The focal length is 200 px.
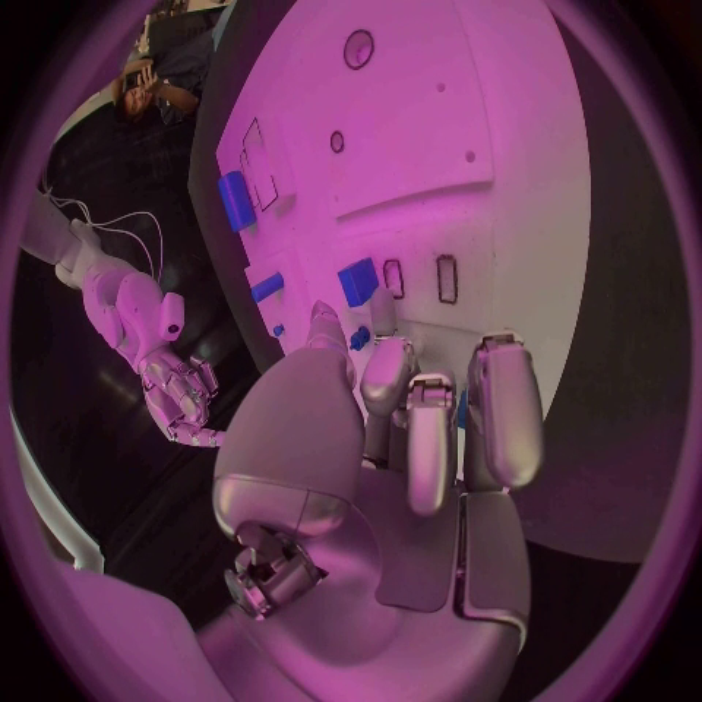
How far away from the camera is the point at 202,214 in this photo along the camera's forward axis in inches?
12.88

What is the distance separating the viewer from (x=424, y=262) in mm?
109

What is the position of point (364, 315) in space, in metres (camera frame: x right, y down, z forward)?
(0.010, -0.026, 0.171)

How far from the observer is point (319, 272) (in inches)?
7.23

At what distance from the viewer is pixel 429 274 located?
0.111 m

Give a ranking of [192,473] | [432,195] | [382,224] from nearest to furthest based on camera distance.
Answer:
[432,195], [382,224], [192,473]

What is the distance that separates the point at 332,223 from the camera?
14.7 centimetres

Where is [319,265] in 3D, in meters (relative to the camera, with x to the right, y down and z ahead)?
(-0.032, -0.065, 0.179)

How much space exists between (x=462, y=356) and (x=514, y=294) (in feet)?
0.164

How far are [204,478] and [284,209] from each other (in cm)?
111.2

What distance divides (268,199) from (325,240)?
0.063 meters

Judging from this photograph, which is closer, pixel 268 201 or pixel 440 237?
pixel 440 237

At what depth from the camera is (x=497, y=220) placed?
0.252 feet

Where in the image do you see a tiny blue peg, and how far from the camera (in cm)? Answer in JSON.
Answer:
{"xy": [359, 337], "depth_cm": 17.9}

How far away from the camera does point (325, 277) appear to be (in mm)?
181

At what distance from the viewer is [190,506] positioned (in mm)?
680

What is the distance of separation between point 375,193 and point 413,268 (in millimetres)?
44

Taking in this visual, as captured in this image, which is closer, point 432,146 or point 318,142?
point 432,146
